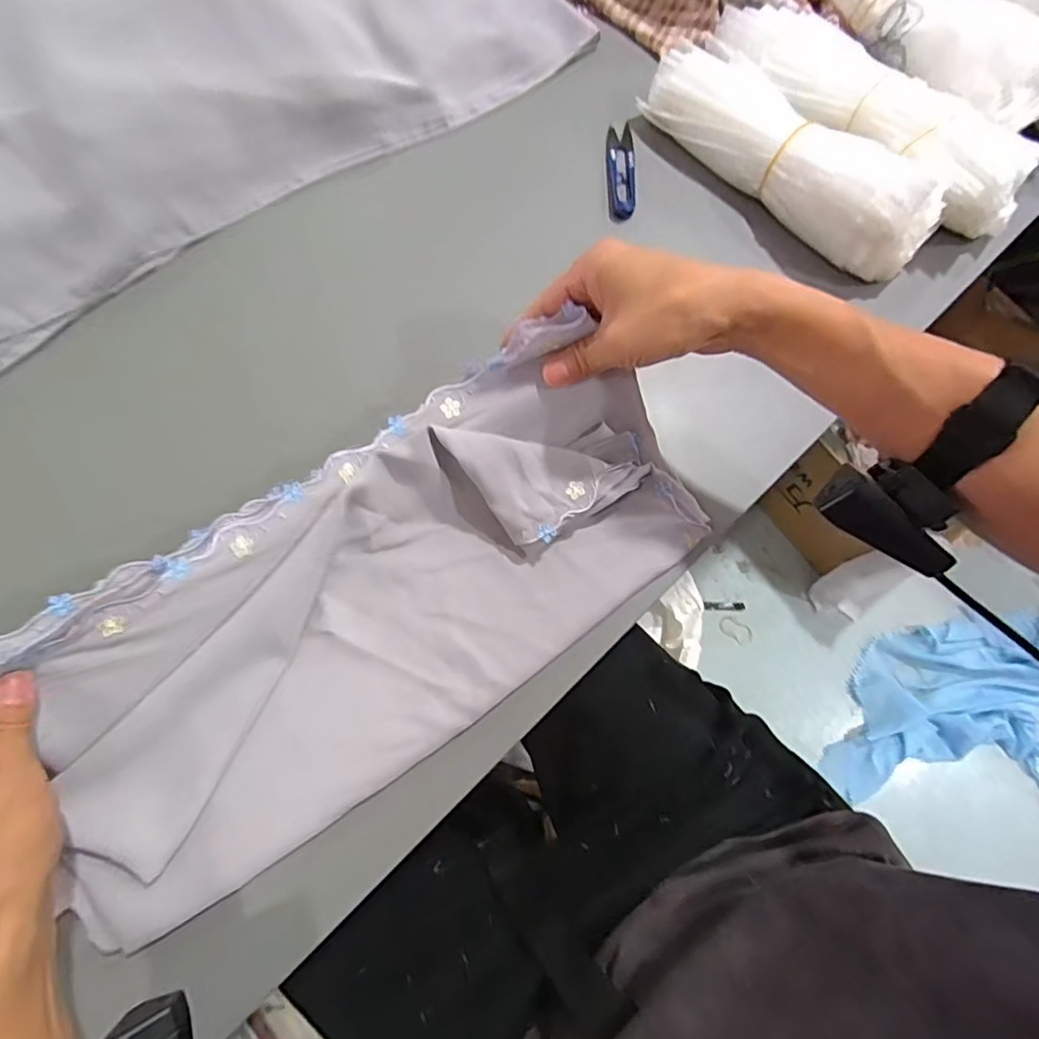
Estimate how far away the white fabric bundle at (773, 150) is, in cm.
46.5
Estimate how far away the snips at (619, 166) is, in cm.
50.1
